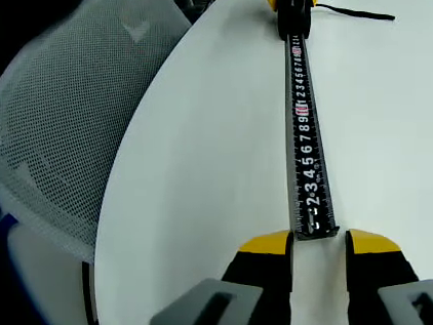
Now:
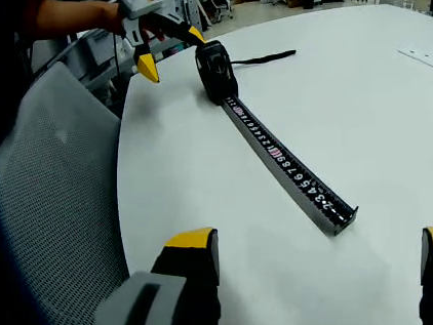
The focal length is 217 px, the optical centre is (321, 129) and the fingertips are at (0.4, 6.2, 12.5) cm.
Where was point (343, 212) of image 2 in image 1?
[323, 220]
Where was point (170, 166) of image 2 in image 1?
[203, 83]
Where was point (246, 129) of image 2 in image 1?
[290, 73]
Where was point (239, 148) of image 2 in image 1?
[276, 91]
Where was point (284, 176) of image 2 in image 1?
[291, 142]
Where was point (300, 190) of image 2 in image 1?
[295, 166]
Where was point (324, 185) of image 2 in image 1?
[326, 174]
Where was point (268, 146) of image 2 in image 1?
[300, 99]
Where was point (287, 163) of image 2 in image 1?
[306, 127]
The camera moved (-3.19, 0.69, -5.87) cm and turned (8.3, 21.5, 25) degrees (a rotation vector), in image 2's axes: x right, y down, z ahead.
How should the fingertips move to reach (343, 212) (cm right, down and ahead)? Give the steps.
Same point in image 1: (323, 220)
Lens distortion: small
Corrected for the turn = (323, 220) rotated by (-8.3, -21.5, -25) degrees = (289, 271)
Shift in y = 271 - 212 = 59 px
Pixels from centre = 271 - 129 = 142 px
Depth = (focal length × move down - pixels from centre × move ahead) / shift = (217 × 0.69 - 142 × (-5.87)) / 59 = (149.73 - (-833.54)) / 59 = 983.27 / 59 = 16.7 cm
Right of the camera ≈ 1.7 cm
Down from the camera ≈ 6.7 cm
Offset = (right, down, depth) - fingertips = (1.7, 6.7, 16.7) - (0.4, 6.2, 12.5) = (1.3, 0.5, 4.2) cm
Between the fingers? no
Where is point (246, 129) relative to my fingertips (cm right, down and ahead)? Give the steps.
Same point in image 1: (290, 73)
Lens distortion: small
Corrected for the turn = (290, 73) rotated by (-8.3, -21.5, -25) degrees = (184, 139)
Shift in x = 184 - 246 = -62 px
Pixels from centre = 184 - 321 = -137 px
Depth = (focal length × move right - pixels from centre × move ahead) / shift = (217 × (-3.19) - (-137) × (-5.87)) / (-62) = (-692.23 - 804.19) / (-62) = -1496.42 / (-62) = 24.1 cm
Right of the camera ≈ -8.7 cm
Down from the camera ≈ 0.0 cm
Offset = (right, down, depth) - fingertips = (-8.7, 0.0, 24.1) - (0.4, 6.2, 12.5) = (-9.1, -6.2, 11.6) cm
Between the fingers? no
